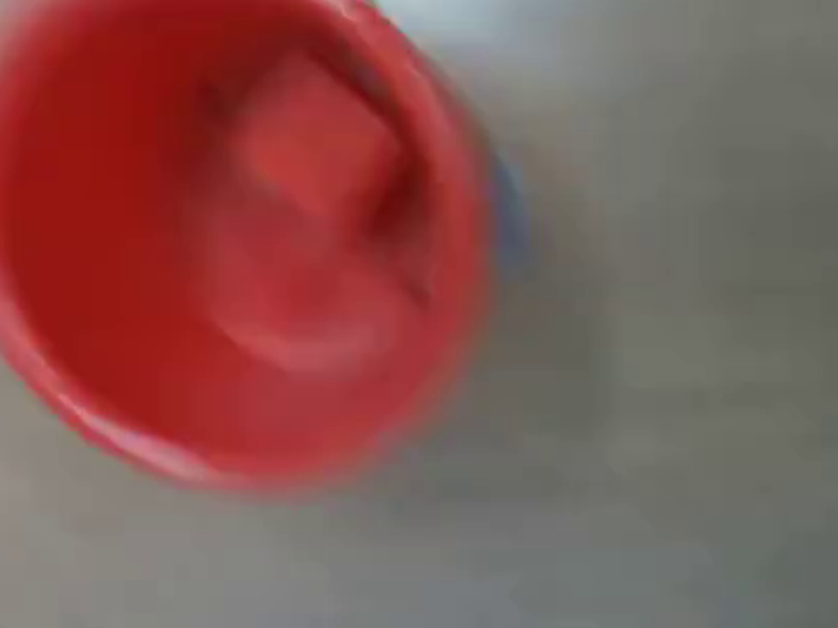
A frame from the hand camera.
the red cup width across	10 centimetres
the red cup depth	30 centimetres
